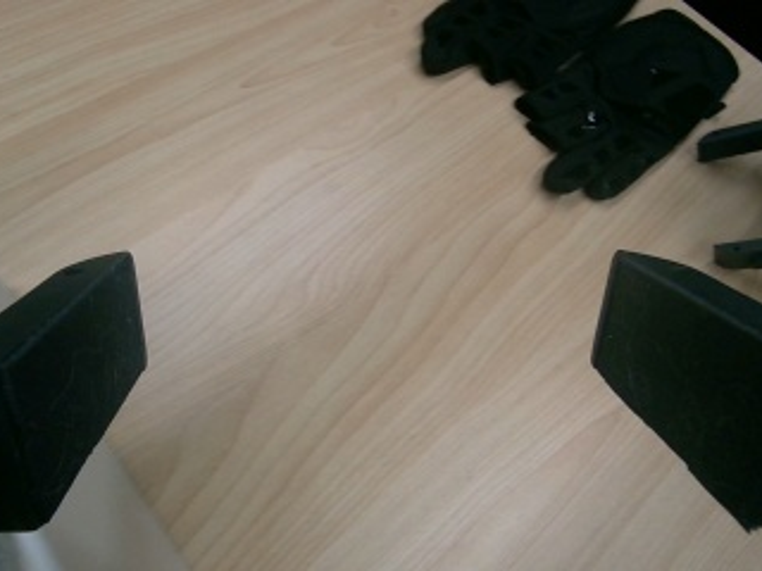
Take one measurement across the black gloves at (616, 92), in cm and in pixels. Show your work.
Actual size ≈ 9.1 cm
Opposite edges: (589, 55), (662, 155)
Apparent size = sqrt((662 - 589)^2 + (155 - 55)^2) = 124 px
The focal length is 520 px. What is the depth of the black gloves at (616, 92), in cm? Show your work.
Distance from the camera = focal length * actual size / apparent size = 520 * 9.1 / 124 = 38.2 cm
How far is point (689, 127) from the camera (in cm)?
37.2
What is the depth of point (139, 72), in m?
0.330
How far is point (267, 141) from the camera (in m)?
0.323
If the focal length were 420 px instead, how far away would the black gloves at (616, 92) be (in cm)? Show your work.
Distance from the camera = focal length * actual size / apparent size = 420 * 9.1 / 124 = 30.8 cm
